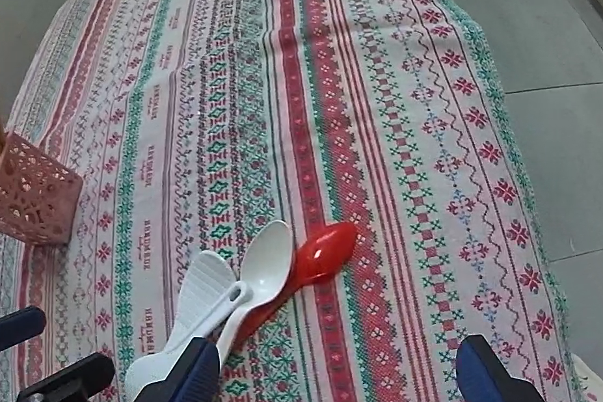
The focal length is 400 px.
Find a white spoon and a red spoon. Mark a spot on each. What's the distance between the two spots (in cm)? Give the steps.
White spoon: pixel (266, 263), depth ~ 25.2 cm
Red spoon: pixel (328, 248), depth ~ 24.9 cm
Offset across the image ~ 4.1 cm
Depth offset = 25.2 - 24.9 = 0.3 cm
Total distance = sqrt(offset across the image**2 + depth offset**2) = sqrt(4.1**2 + 0.3**2) = 4.1 cm
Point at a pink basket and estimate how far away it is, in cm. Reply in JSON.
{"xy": [31, 193], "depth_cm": 27.0}
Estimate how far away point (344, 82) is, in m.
0.294
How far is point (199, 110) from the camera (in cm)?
32.2
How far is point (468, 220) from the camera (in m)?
0.240
